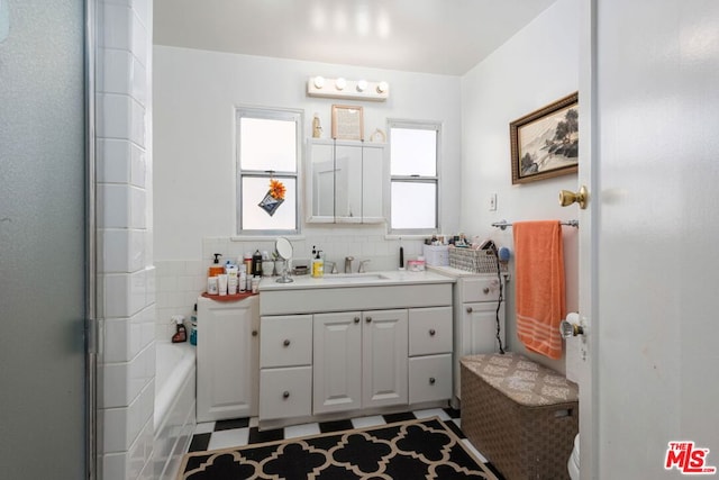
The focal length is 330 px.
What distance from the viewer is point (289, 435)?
1.98 metres

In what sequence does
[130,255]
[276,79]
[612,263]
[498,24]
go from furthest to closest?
[276,79], [498,24], [130,255], [612,263]

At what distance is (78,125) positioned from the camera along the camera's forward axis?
78 centimetres

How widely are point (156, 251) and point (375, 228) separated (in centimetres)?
162

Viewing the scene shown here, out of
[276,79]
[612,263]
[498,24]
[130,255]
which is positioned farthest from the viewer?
[276,79]

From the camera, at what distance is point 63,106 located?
731 millimetres

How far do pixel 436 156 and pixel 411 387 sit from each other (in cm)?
186

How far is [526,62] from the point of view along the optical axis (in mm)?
2125

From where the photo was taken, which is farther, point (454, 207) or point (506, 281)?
point (454, 207)

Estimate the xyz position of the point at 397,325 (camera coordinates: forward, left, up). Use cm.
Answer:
(219, -25, -56)

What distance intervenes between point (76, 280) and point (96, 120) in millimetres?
391

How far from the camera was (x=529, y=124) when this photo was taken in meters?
2.06

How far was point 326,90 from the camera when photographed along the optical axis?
2.54 m

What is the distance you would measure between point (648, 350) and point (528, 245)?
1423 mm

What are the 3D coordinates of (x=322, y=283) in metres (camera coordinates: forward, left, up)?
(2.13, 0.23, -0.28)

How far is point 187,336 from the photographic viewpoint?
236cm

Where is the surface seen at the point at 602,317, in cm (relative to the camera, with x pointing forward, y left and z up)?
(76, -55, -18)

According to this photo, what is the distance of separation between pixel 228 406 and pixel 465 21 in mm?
2851

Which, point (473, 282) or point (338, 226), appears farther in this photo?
point (338, 226)

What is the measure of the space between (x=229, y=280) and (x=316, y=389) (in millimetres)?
877

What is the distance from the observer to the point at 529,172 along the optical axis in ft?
6.73

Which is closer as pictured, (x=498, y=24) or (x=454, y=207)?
(x=498, y=24)

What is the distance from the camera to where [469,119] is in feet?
9.08
